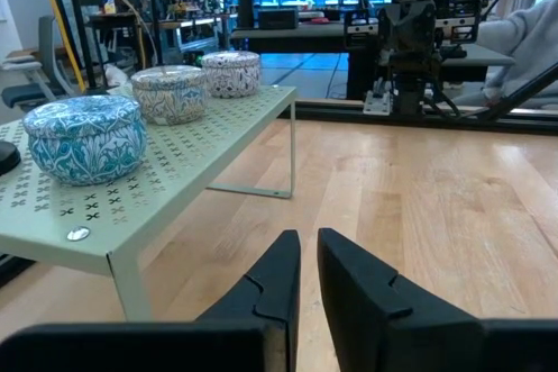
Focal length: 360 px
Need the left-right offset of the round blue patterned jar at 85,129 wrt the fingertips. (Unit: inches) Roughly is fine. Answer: 4 in left.
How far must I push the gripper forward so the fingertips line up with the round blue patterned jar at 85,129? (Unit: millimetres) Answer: About 83 mm.
